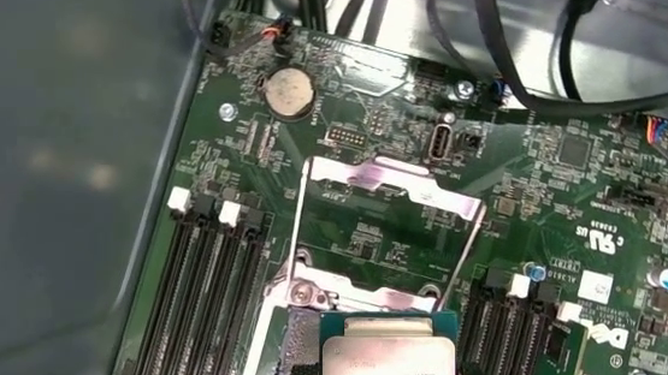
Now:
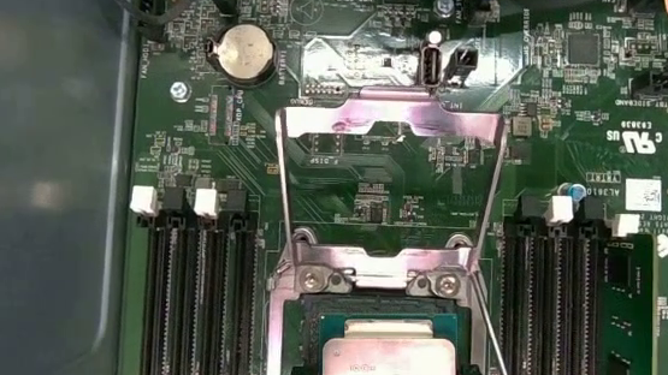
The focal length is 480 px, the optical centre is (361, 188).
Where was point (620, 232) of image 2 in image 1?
[563, 317]
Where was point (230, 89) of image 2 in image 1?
[269, 119]
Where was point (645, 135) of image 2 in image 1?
[609, 237]
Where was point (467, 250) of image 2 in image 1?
[434, 300]
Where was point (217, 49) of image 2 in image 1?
[266, 85]
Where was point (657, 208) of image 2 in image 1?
[604, 301]
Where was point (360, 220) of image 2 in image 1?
[352, 253]
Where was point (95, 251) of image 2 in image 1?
[130, 231]
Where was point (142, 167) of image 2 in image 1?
[182, 167]
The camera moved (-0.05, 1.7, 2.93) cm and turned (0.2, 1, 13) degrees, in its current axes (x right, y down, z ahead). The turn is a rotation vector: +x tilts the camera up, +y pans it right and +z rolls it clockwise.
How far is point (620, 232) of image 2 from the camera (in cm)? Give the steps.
Same point in image 1: (563, 317)
Lens distortion: small
Corrected for the turn = (563, 317) rotated by (-0.2, -1, -13) degrees = (577, 270)
Disparity in x = 577 - 620 = -43 px
Pixels from centre = 577 - 361 = 216 px
Depth = (focal length * move right - pixels from centre * move ahead) / disparity = (480 * (-0.05) - 216 * 2.93) / (-43) = (-24 - 632.88) / (-43) = -656.88 / (-43) = 15.3 cm
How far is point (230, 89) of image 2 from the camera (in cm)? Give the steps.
Same point in image 1: (269, 119)
Lens distortion: small
Corrected for the turn = (269, 119) rotated by (-0.2, -1, -13) degrees = (247, 144)
Disparity in y = 144 - 89 = 55 px
Pixels from centre = 144 - 188 = -44 px
Depth = (focal length * move down - pixels from centre * move ahead) / disparity = (480 * 1.7 - (-44) * 2.93) / 55 = (816 - (-128.92)) / 55 = 944.92 / 55 = 17.2 cm
